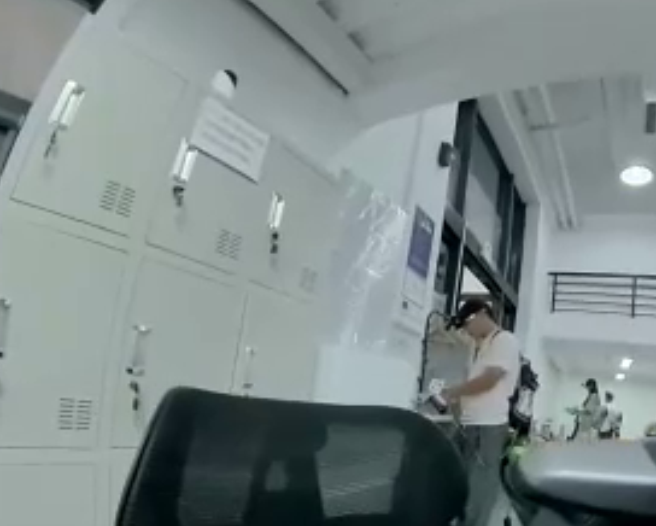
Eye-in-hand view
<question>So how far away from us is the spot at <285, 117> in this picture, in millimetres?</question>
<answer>1767 mm or so.</answer>
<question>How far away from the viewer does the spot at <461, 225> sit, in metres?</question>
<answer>It's 3.74 m away.</answer>
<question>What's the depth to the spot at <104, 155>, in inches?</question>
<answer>Close to 30 in.</answer>
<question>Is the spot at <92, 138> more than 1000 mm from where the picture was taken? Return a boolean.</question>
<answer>False</answer>
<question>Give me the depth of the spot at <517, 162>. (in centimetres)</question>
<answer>Looks like 520 cm.</answer>
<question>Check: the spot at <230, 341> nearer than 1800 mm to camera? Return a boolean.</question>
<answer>True</answer>
